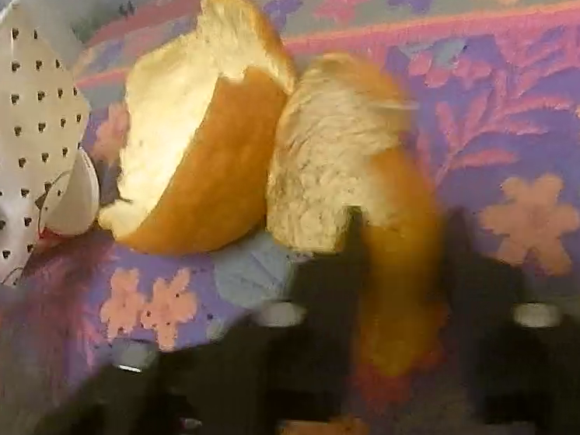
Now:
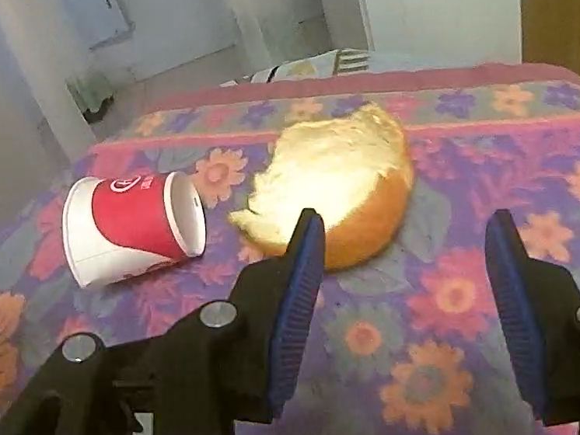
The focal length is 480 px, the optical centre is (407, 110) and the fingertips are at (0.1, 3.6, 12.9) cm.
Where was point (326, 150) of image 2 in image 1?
[188, 86]
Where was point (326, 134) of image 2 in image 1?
[180, 62]
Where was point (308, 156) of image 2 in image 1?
[170, 102]
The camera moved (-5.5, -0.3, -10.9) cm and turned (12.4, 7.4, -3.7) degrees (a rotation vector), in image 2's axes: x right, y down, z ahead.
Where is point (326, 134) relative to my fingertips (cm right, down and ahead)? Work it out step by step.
Same point in image 1: (180, 62)
Lens distortion: noticeable, but triangulation still works here
Without the rotation = (180, 62) rotated by (-12.4, -7.4, 3.7) degrees = (100, 149)
Parallax in x = 100 - 326 = -226 px
Pixels from centre = 100 - 407 = -307 px
Depth = (focal length * move right - pixels from centre * move ahead) / parallax = (480 * (-5.5) - (-307) * (-10.9)) / (-226) = (-2640 - 3346.3) / (-226) = -5986.3 / (-226) = 26.5 cm
Right of the camera = (x - centre x) * depth / focal length = (326 - 407) * 26.5 / 480 = -4.5 cm
Down from the camera = (y - centre y) * depth / focal length = (134 - 110) * 26.5 / 480 = 1.3 cm
From the fingertips = (right, down, depth) - fingertips = (-4.5, 1.3, 26.5) - (0.1, 3.6, 12.9) = (-4.6, -2.3, 13.6) cm
If I closed now, would that point be between the fingertips? no
